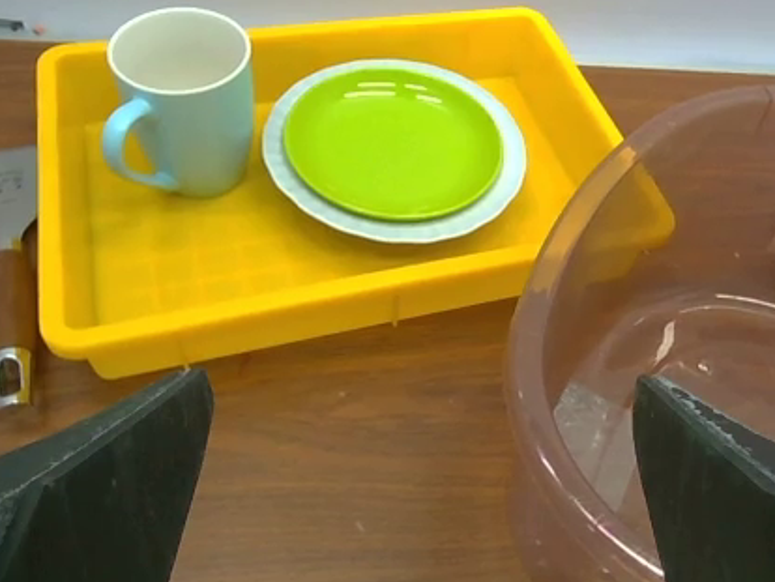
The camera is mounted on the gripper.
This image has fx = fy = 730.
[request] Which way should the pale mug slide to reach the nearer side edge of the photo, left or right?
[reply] left
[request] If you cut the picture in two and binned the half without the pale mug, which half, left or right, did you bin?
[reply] right
